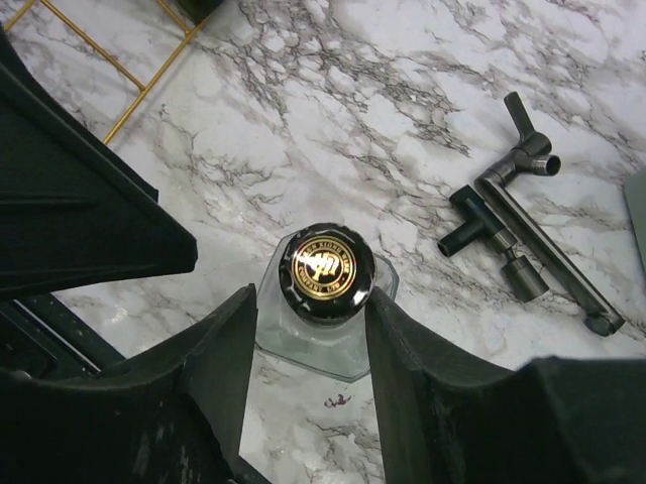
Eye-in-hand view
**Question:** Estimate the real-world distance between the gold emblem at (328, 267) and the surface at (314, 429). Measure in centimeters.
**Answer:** Looks like 29.7 cm.

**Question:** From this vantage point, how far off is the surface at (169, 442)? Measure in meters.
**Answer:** It's about 0.068 m away.

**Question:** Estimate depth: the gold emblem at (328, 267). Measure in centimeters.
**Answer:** It's 11.1 cm away.

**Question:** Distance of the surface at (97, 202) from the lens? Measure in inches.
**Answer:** 4.3 in from the camera.

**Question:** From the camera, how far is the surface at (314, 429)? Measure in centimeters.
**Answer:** Its depth is about 35.9 cm.

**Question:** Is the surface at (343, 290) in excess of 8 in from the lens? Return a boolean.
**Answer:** False

